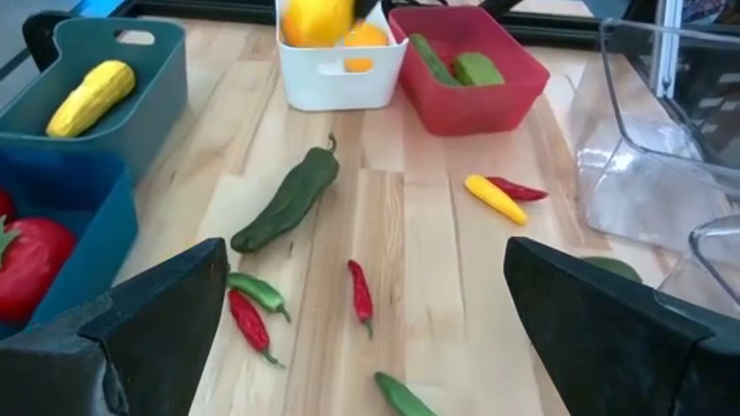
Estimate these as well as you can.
(1) Scanning the photo from top to bottom, which of the yellow fruit at (316, 21) or the red chili at (243, 312) would you reach last?
Solution: The red chili.
(2) Does the left half of the photo contain more or less of the red chili at (243, 312) than the right half?
Solution: More.
(3) Suppose you tipped the photo onto its side so its top edge faced right. Which of the long green pepper at (252, 286) or the yellow fruit at (316, 21) would sit nearer the left edge?
Solution: The long green pepper.
